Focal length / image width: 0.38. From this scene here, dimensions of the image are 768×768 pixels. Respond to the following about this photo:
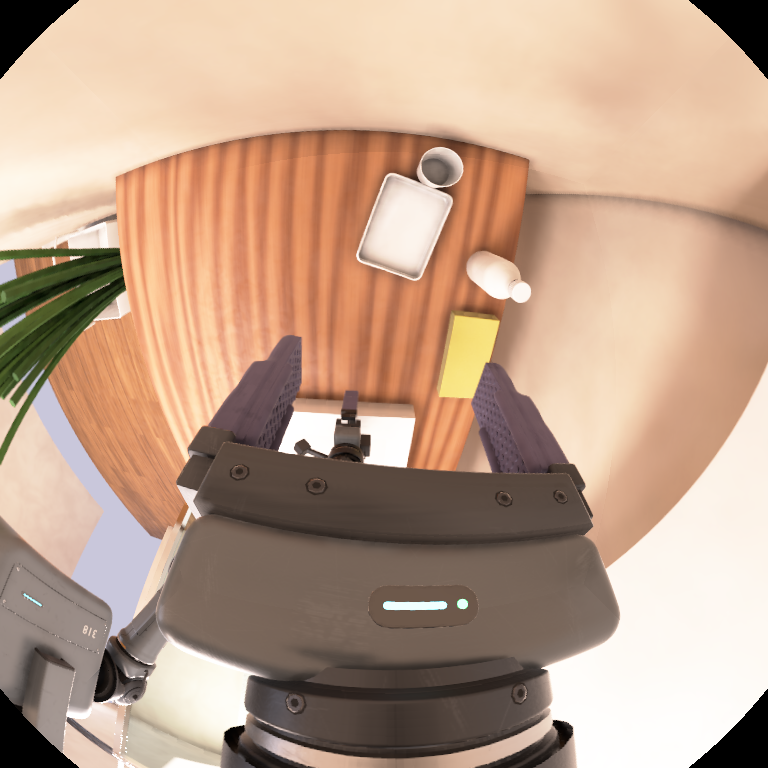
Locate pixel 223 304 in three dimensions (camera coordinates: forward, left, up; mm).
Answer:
(574, 357, 177)

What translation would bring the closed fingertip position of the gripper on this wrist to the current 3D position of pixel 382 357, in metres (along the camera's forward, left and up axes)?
(0.504, 0.008, 0.053)

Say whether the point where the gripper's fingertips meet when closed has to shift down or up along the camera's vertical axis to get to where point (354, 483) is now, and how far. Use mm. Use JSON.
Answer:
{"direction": "down", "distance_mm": 28}

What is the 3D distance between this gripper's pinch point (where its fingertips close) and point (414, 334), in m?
0.488

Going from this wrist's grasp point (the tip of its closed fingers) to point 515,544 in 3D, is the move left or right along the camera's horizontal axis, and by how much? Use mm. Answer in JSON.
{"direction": "right", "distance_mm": 24}

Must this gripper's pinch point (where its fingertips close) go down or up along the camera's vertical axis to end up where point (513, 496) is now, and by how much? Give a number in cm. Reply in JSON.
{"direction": "down", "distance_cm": 3.4}

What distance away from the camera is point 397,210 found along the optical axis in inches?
18.98

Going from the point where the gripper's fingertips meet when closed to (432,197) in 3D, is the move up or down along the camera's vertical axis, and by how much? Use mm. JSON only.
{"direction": "up", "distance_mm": 339}

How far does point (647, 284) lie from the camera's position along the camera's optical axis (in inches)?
15.70

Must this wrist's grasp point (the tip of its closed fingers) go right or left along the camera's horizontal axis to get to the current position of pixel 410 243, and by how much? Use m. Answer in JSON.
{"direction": "right", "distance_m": 0.046}

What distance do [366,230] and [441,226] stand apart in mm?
136

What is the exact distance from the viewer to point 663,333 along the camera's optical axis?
1.213 feet

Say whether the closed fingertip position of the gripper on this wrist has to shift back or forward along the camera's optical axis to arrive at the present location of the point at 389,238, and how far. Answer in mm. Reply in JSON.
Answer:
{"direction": "forward", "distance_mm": 359}

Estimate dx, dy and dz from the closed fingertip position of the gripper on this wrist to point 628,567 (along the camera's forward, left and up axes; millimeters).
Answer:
(22, -232, -184)

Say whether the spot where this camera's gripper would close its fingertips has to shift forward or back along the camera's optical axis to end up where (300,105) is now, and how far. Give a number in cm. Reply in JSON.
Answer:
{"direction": "forward", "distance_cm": 11.2}

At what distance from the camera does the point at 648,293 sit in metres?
0.399

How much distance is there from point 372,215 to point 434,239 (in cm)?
12.2

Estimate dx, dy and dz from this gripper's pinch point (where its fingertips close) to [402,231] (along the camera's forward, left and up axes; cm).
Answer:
(35.1, -3.0, 28.1)

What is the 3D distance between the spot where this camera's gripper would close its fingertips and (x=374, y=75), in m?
0.318

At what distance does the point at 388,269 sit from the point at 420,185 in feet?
0.565
